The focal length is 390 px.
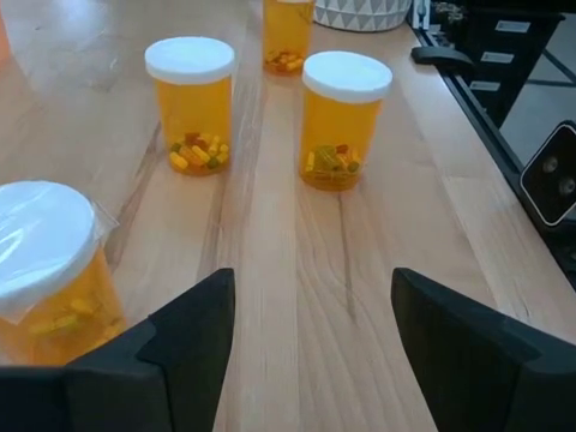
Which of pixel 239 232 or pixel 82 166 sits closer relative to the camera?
pixel 239 232

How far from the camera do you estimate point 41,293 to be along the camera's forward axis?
9.6 cm

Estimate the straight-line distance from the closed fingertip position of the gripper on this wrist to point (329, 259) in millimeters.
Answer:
83

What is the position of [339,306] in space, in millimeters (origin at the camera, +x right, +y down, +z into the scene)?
(22, 40, 172)

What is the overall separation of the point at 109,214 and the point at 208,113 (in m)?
0.074

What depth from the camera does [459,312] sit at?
7.7cm

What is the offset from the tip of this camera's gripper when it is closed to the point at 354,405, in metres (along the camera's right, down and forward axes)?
(0.017, 0.049, 0.032)

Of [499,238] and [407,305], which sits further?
[499,238]

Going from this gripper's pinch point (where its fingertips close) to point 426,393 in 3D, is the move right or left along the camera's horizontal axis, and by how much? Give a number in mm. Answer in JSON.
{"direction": "right", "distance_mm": 24}

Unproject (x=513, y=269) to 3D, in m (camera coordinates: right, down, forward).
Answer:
(0.113, 0.027, 0.196)

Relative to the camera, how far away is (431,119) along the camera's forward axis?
0.299 m

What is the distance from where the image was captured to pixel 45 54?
328 millimetres

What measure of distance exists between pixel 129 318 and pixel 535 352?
0.146m

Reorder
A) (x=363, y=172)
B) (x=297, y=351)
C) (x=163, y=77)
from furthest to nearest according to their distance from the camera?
(x=363, y=172), (x=163, y=77), (x=297, y=351)

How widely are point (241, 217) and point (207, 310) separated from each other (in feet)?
0.426

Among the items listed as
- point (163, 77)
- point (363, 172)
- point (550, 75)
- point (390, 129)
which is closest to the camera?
point (163, 77)

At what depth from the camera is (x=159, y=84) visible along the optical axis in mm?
193

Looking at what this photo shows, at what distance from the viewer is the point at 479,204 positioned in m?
0.230

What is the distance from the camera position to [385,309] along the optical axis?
173 mm

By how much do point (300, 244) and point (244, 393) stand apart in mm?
78

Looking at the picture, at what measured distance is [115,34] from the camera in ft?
1.217

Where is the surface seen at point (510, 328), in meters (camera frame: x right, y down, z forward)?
(0.040, 0.020, 0.070)

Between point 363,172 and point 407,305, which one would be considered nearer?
point 407,305

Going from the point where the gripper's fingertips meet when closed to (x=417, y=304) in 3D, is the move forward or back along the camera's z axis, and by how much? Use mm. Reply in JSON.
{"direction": "back", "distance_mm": 19}

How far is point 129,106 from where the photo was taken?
0.279m

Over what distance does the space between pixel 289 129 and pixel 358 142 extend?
0.251 feet

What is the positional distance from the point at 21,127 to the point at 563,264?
0.331 meters
